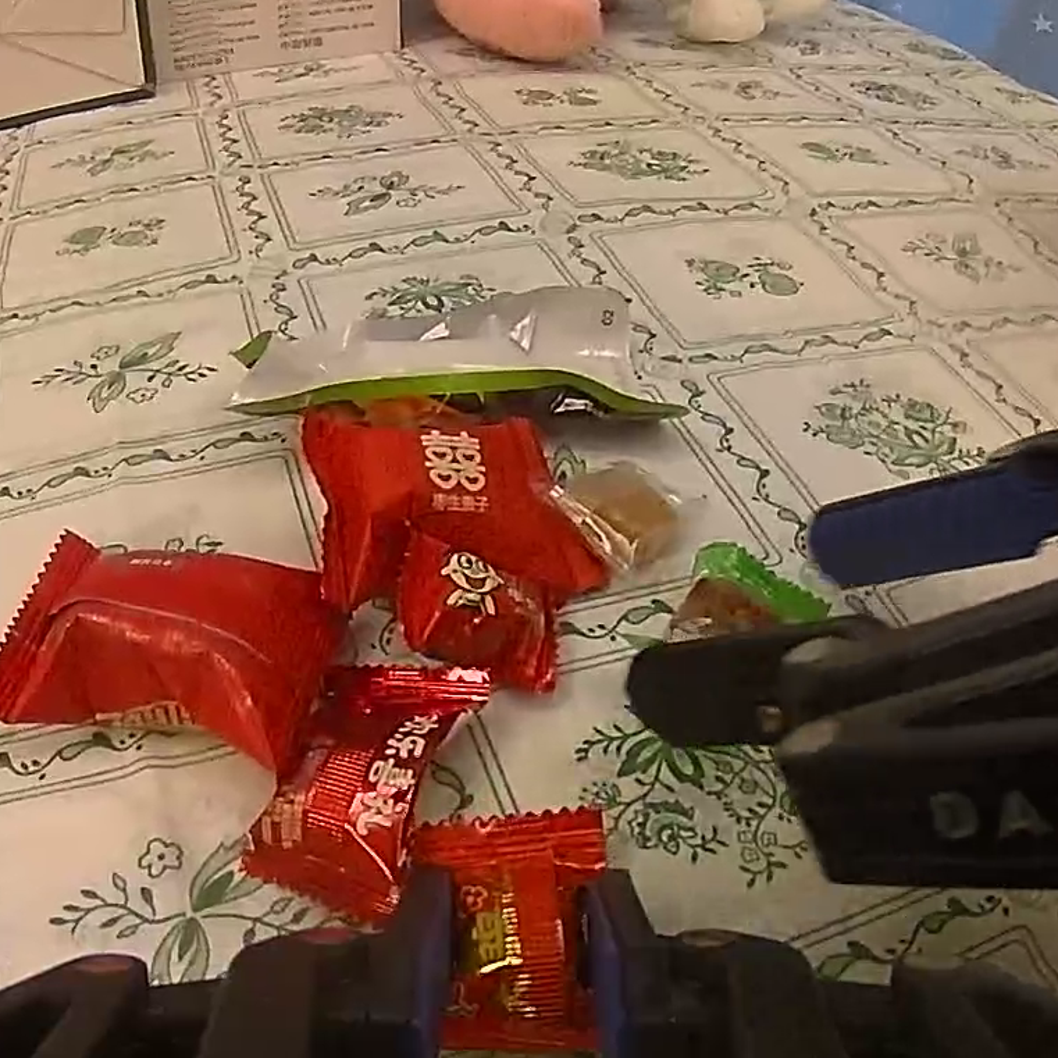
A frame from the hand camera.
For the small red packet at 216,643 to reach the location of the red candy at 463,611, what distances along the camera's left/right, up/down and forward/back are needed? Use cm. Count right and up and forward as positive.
(+4.3, +0.6, +1.7)
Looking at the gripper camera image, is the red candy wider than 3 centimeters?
No
